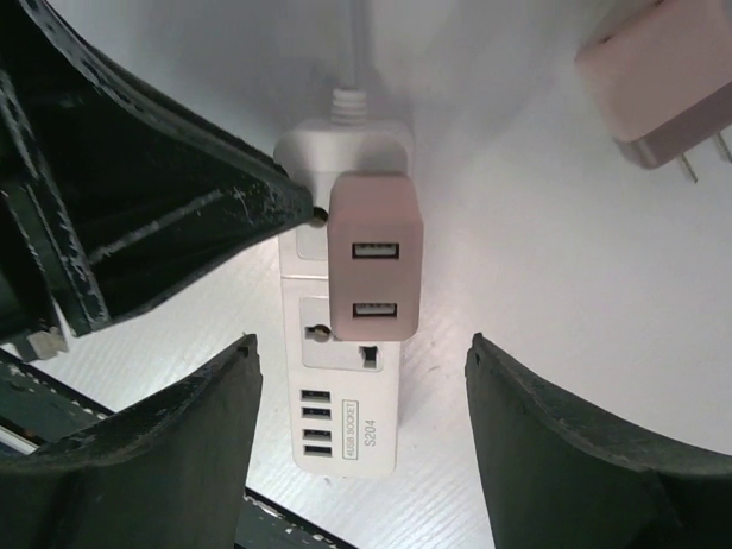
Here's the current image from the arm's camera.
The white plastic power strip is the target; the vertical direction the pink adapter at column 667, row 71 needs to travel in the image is down.
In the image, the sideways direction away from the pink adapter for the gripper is left.
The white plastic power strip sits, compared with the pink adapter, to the left in the photo.
